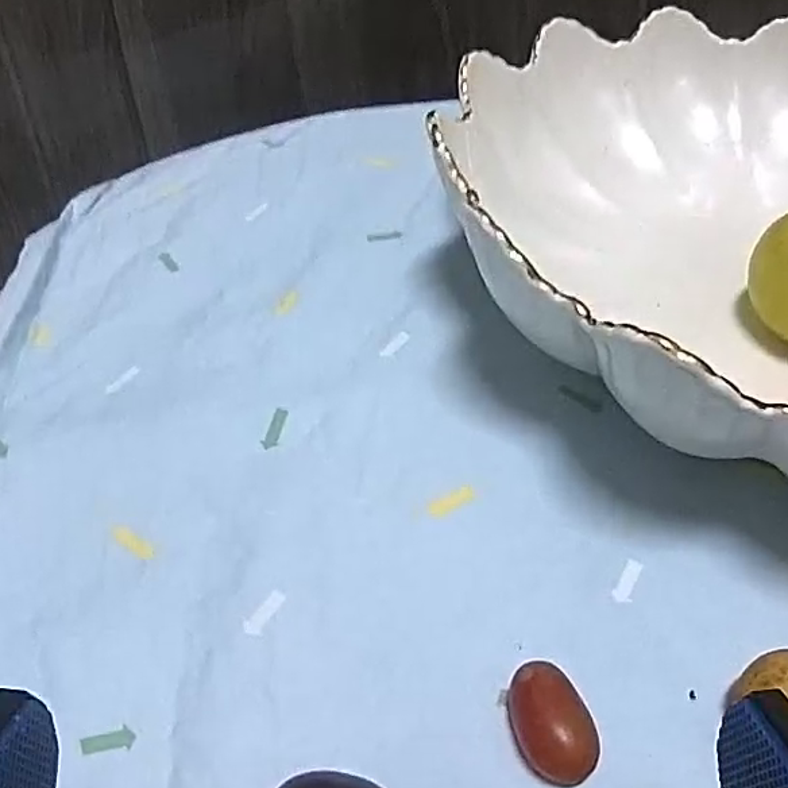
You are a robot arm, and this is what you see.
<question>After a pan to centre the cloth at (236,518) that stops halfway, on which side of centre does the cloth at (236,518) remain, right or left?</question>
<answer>left</answer>
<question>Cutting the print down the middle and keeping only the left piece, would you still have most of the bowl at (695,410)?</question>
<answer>no</answer>
